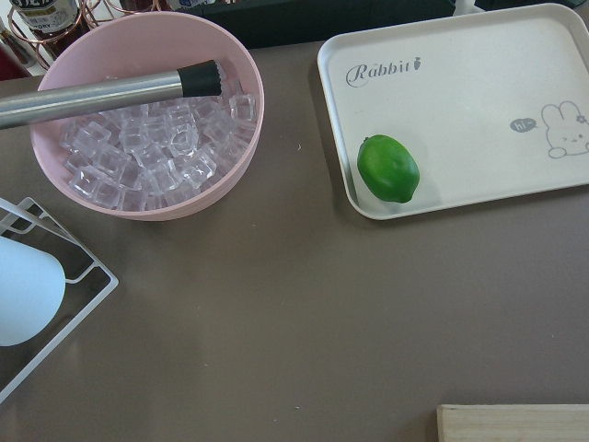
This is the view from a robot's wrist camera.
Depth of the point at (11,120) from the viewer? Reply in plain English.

Somewhere near 33.5 cm.

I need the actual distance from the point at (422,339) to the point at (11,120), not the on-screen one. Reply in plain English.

I'd say 39.1 cm.

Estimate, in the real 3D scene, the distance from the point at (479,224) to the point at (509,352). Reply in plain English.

It's about 12.1 cm.

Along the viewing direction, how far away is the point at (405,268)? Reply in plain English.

The point at (405,268) sits about 40.8 cm away.

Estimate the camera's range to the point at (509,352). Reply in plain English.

38.3 cm or so.

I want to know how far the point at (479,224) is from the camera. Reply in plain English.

The camera is 41.9 cm from the point at (479,224).

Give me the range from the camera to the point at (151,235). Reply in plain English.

The camera is 42.5 cm from the point at (151,235).

